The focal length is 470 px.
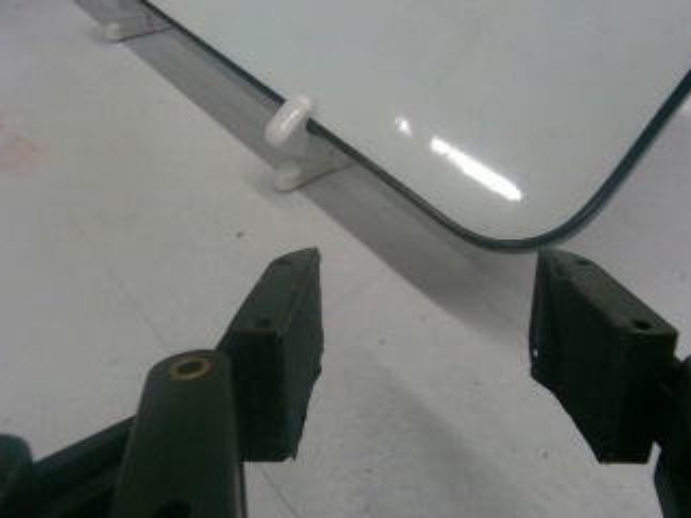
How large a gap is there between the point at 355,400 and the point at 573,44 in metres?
0.13

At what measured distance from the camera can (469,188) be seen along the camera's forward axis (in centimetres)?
15.1

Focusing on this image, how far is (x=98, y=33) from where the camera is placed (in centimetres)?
29.3

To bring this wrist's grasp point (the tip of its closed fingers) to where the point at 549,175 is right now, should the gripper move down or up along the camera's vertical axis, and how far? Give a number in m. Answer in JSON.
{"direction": "up", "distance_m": 0.032}

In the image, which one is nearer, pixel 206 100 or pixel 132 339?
pixel 132 339

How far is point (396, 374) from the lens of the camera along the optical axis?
0.15 metres

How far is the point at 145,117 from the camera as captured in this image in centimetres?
23.9

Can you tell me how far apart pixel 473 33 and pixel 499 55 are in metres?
0.01

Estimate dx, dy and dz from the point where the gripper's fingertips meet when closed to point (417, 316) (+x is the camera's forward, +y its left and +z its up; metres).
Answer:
(0.053, -0.007, -0.014)

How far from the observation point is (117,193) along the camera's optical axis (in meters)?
0.20

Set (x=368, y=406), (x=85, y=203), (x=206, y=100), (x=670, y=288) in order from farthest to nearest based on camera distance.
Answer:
(x=206, y=100), (x=85, y=203), (x=670, y=288), (x=368, y=406)

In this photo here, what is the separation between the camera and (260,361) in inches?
2.80

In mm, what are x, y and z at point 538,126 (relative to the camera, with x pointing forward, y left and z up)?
(142, -61, 42)

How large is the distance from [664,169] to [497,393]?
0.516ft

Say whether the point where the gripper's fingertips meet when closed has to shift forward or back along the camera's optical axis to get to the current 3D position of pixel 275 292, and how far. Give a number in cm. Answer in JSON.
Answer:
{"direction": "back", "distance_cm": 2.8}

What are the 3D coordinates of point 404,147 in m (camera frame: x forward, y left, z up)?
(0.164, -0.021, 0.039)

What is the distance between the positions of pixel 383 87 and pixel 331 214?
5.5 cm

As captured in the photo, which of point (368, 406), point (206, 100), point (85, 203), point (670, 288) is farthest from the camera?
point (206, 100)

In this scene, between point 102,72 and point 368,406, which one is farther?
point 102,72

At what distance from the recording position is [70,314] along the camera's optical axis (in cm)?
16.7

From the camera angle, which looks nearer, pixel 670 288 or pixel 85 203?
pixel 670 288

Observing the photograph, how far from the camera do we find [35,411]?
0.14 meters

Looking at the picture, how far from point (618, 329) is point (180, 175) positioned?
0.19 m

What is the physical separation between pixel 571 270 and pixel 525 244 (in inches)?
2.22

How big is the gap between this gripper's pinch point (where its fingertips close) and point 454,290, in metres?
0.07

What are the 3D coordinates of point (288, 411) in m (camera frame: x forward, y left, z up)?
(0.074, 0.009, -0.024)

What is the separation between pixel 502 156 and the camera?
0.482ft
